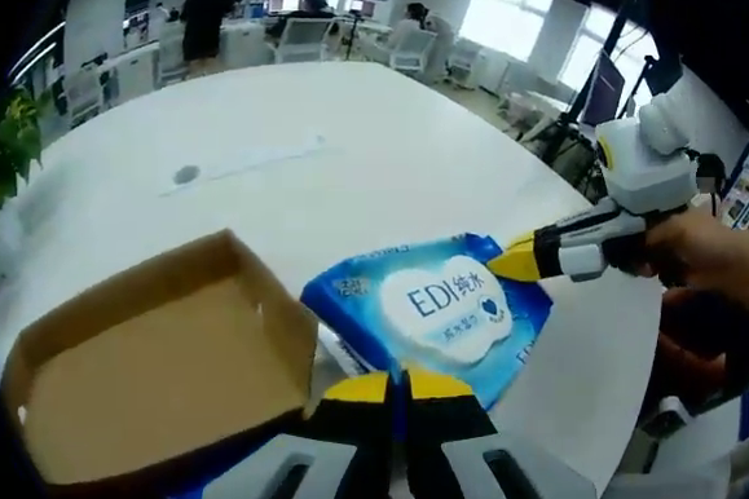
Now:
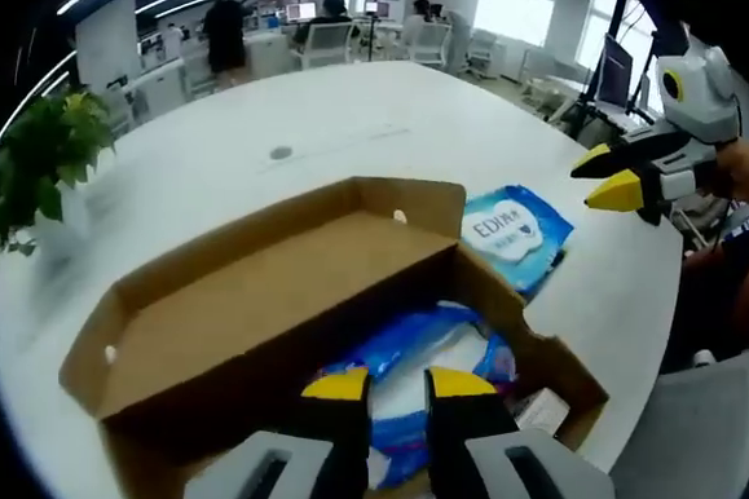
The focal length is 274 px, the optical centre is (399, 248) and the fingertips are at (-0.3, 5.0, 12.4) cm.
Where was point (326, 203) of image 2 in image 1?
[203, 262]
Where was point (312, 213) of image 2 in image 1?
[188, 276]
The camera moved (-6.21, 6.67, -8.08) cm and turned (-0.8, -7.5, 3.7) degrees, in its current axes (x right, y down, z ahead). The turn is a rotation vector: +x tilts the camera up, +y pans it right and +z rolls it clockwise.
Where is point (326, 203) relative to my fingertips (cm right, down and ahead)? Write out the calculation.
Match in image 1: (203, 262)
Lens distortion: too large to triangulate
Depth ≈ 28.1 cm
Right of the camera ≈ -7.7 cm
Down from the camera ≈ -4.8 cm
Offset = (right, down, depth) - fingertips = (-7.7, -4.8, 28.1) - (-0.3, 5.0, 12.4) = (-7.4, -9.8, 15.7) cm
Would closing now pinch that exact spot? no
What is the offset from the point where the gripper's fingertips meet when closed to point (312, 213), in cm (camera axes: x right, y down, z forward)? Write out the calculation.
Match in image 1: (188, 276)
Lens distortion: too large to triangulate
Depth ≈ 27.5 cm
Right of the camera ≈ -9.1 cm
Down from the camera ≈ -3.6 cm
Offset = (right, down, depth) - fingertips = (-9.1, -3.6, 27.5) - (-0.3, 5.0, 12.4) = (-8.8, -8.6, 15.1) cm
Would closing now pinch that exact spot? no
